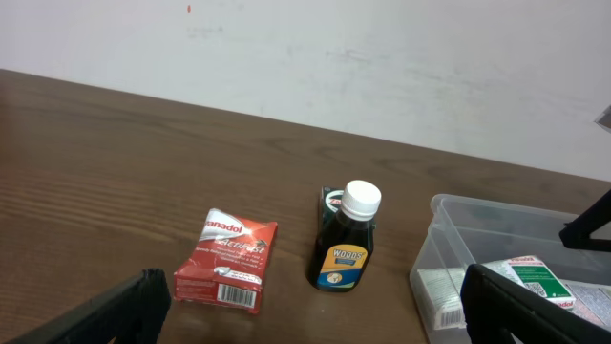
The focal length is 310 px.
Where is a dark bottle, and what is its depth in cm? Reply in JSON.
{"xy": [345, 239], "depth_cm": 25.8}
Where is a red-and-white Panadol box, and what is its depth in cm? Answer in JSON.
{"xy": [220, 276], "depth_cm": 24.6}
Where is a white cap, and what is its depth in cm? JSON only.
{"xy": [361, 197], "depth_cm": 24.5}
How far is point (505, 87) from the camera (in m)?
0.562
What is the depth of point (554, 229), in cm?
31.7
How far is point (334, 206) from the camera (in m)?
0.357
